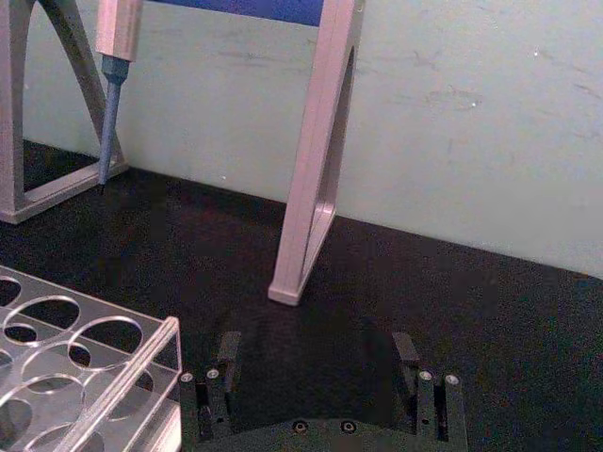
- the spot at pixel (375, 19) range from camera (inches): 13.8
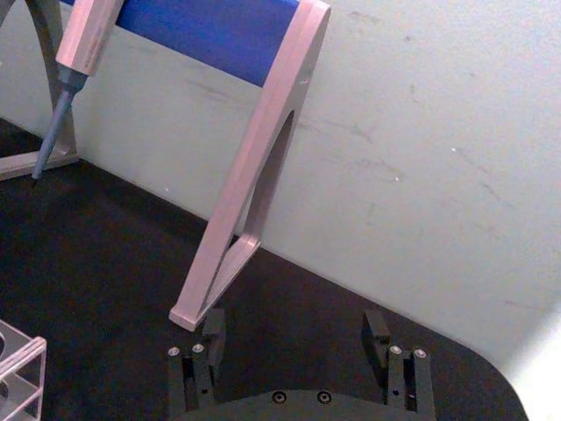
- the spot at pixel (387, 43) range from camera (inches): 13.4
